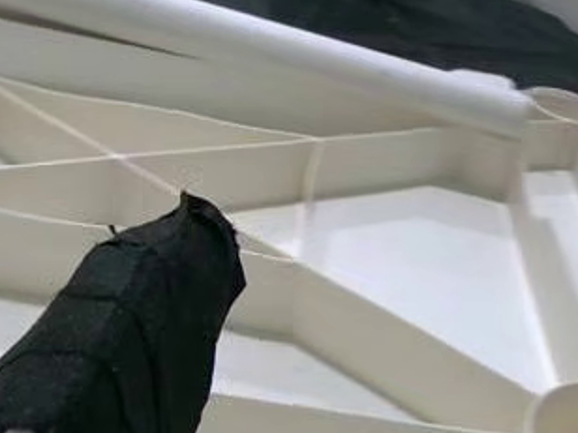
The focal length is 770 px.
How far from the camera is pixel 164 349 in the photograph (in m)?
0.083

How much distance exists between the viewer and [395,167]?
0.404 meters

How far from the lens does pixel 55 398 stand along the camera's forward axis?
0.220ft

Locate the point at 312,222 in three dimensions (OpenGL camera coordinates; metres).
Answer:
(0.012, -0.002, -0.360)

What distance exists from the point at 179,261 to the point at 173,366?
0.45 inches

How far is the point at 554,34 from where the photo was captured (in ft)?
2.475

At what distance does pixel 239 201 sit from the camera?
0.359m

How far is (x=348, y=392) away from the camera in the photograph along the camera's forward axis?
0.860 ft

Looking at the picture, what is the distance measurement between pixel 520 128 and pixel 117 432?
0.381 meters

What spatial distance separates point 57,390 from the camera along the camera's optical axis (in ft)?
0.222

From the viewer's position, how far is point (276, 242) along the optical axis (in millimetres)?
336

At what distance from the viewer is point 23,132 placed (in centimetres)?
37.8

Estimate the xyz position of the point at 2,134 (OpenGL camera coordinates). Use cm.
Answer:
(-13.2, 4.0, -38.1)

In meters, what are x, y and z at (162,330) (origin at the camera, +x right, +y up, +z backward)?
(-0.013, -0.011, -0.083)
